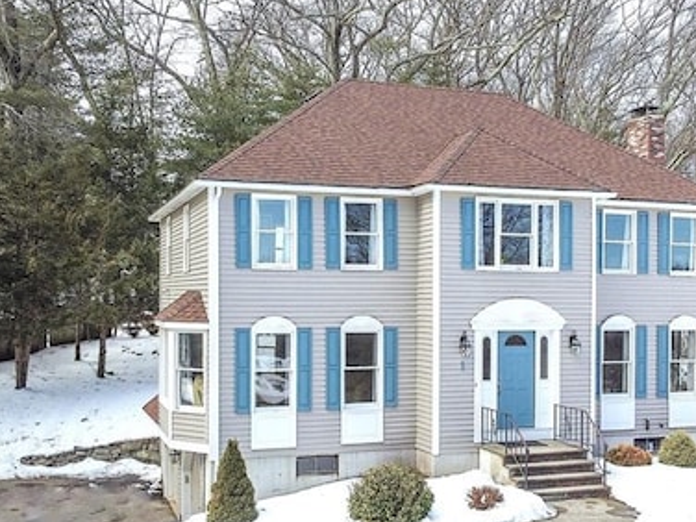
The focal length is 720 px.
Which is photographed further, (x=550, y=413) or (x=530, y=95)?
(x=530, y=95)

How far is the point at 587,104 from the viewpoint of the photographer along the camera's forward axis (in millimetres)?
32343

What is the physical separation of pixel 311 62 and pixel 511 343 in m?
21.2

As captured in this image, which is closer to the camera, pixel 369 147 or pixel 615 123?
pixel 369 147

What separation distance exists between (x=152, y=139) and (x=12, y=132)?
15.4 ft

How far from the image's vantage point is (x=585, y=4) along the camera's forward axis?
99.6 ft

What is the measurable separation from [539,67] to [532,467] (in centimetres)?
2303

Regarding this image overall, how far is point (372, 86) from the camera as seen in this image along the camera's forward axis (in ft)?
56.0

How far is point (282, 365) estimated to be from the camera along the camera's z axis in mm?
13684

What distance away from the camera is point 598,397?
15056mm

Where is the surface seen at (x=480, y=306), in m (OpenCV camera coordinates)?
(2.57, 0.89, 13.76)

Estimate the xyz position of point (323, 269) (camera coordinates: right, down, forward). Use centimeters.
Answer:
(-47, 17, 1390)

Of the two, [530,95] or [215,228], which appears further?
[530,95]

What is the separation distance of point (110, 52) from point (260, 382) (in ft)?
70.1

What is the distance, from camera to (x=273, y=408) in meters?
13.6

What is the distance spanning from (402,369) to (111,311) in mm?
12233

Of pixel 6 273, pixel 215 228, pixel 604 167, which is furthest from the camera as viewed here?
pixel 6 273

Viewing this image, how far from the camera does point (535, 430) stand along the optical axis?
1410 cm

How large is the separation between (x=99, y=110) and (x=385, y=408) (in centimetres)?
1680

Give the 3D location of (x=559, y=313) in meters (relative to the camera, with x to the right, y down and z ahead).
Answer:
(4.24, 1.06, 14.15)

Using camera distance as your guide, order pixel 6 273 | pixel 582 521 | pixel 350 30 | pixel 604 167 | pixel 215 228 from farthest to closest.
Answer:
pixel 350 30, pixel 6 273, pixel 604 167, pixel 215 228, pixel 582 521

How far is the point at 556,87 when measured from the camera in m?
30.9

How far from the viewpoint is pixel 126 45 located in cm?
2913
